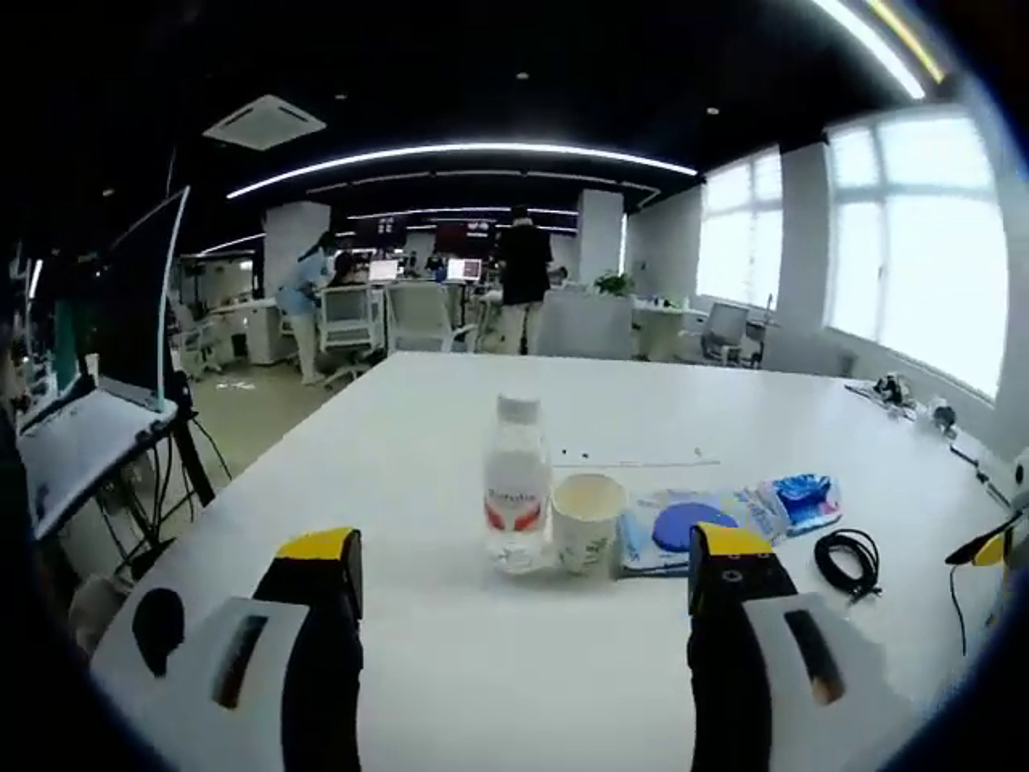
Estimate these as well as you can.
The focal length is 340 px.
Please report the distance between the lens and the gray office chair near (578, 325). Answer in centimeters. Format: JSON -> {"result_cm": 165.0}
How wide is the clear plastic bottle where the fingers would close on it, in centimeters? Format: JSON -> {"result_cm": 5.0}
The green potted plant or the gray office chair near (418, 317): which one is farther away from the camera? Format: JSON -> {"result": "green potted plant"}
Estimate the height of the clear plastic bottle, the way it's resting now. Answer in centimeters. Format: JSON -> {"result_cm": 16.8}
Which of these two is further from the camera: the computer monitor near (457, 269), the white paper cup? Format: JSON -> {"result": "computer monitor"}
